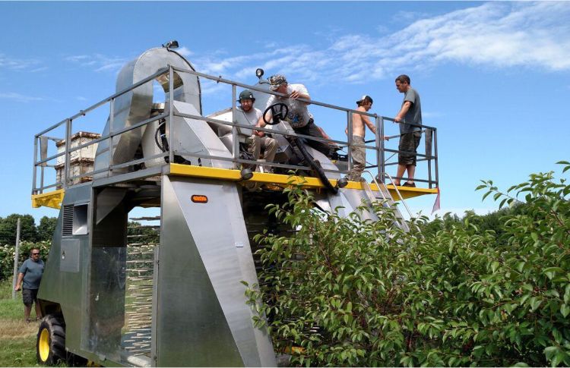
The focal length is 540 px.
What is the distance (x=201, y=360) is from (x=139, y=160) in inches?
92.0

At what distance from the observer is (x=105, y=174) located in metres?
7.63

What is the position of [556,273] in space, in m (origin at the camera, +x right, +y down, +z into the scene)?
(1.92, 0.63, 3.84)

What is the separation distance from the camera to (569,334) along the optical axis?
3812mm

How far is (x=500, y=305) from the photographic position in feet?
13.7

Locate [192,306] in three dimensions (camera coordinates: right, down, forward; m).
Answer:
(-0.95, 1.26, 5.62)

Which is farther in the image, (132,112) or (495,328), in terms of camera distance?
(132,112)

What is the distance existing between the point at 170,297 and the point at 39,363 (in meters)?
4.08

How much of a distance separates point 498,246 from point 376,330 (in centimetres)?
144

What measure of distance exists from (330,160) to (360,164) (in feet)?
1.88

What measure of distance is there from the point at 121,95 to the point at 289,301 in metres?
3.76

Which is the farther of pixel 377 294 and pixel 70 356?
pixel 70 356

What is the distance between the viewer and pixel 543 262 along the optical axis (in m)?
4.01

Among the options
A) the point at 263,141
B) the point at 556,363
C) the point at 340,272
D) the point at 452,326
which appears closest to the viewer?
the point at 556,363

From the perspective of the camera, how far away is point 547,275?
3.75 meters

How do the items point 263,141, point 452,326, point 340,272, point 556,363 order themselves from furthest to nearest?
point 263,141
point 340,272
point 452,326
point 556,363

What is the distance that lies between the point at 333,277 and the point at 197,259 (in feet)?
4.65

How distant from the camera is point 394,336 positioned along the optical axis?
478 centimetres

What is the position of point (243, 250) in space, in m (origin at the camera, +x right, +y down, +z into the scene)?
(-0.45, 0.73, 5.97)

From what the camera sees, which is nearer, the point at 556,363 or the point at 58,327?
the point at 556,363

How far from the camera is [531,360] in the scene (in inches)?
163

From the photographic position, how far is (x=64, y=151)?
883 centimetres

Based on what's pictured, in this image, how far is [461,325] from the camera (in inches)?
170
